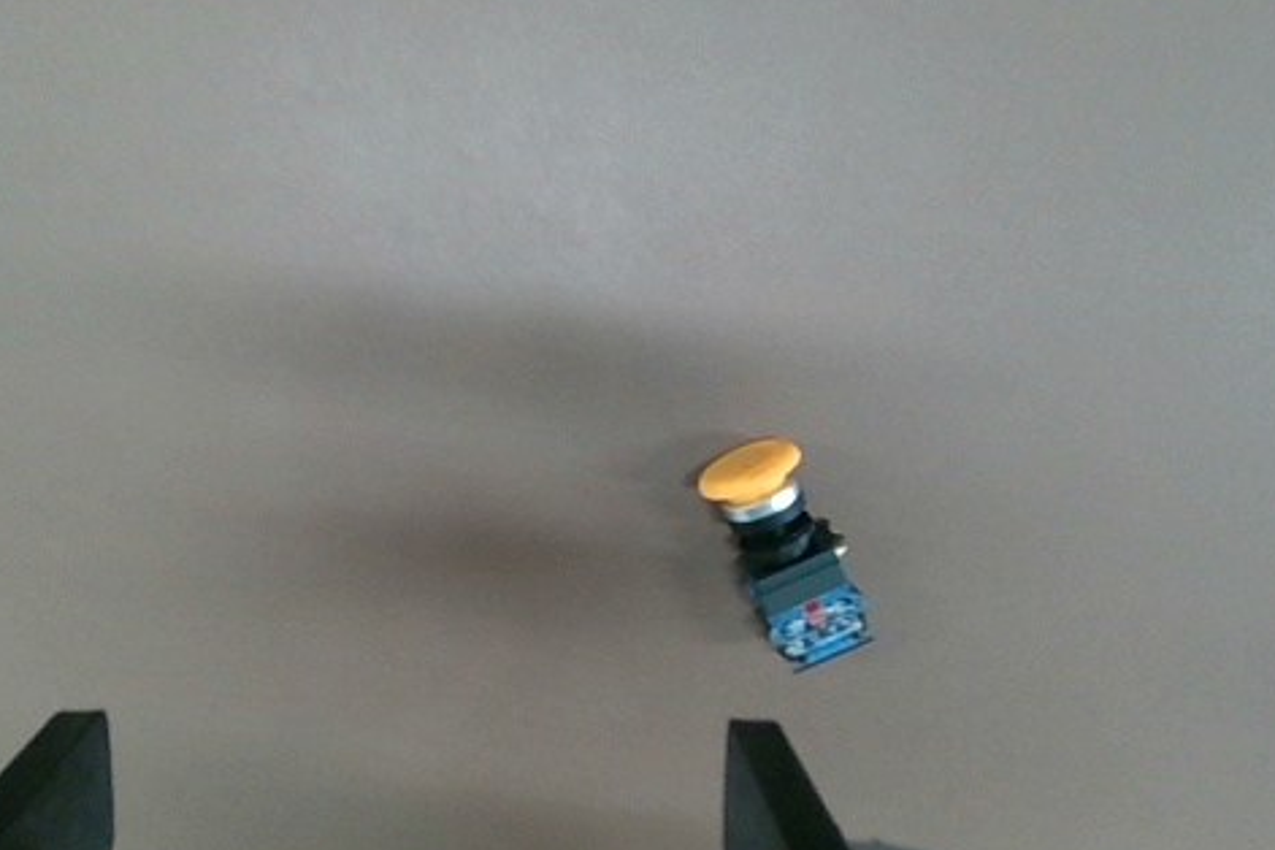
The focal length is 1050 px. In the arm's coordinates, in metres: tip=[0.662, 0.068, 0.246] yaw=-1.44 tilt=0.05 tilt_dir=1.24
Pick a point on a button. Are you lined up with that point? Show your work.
Button: pixel (783, 550)
Spot straight below the gripper: (491, 457)
Offset right in the picture ≈ 0.108 m
Offset up in the picture ≈ -0.031 m
Picture right, in the arm's axes = (cos(yaw), sin(yaw)) = (cos(-1.44), sin(-1.44)) = (0.130, -0.991)
Picture up, in the arm's axes = (-sin(yaw), cos(yaw)) = (0.991, 0.130)
Move = offset right * picture right + offset up * picture up = 0.108 * (0.130, -0.991) + (-0.031) * (0.991, 0.130) = (-0.017, -0.111) m
New position = tip + move = (0.662, 0.068) + (-0.017, -0.111) = (0.645, -0.043) m
Length of the move = sqrt((-0.017)^2 + (-0.111)^2) = 0.112 m
Lined up (within 0.02 m)? 0.112 >= 0.02, so no
